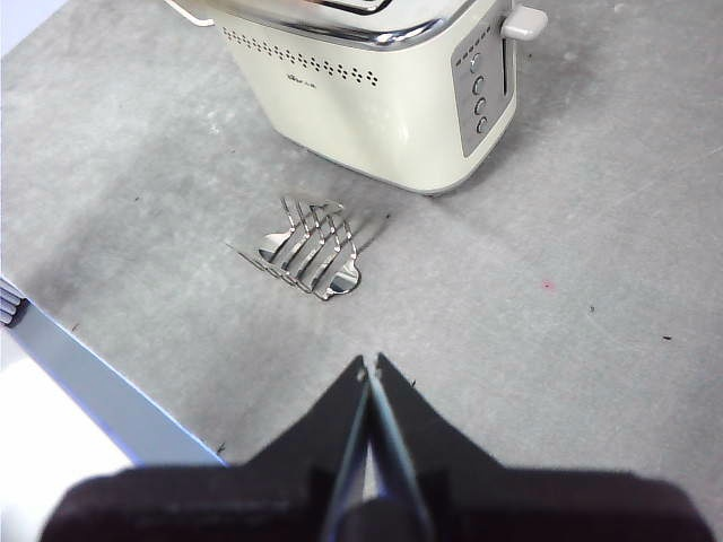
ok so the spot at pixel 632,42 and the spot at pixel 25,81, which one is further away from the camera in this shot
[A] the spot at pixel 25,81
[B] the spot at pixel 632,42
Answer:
[A] the spot at pixel 25,81
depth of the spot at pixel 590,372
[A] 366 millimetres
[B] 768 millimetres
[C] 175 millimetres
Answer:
[A] 366 millimetres
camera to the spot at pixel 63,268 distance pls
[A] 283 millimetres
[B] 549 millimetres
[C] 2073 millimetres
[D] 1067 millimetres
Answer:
[B] 549 millimetres
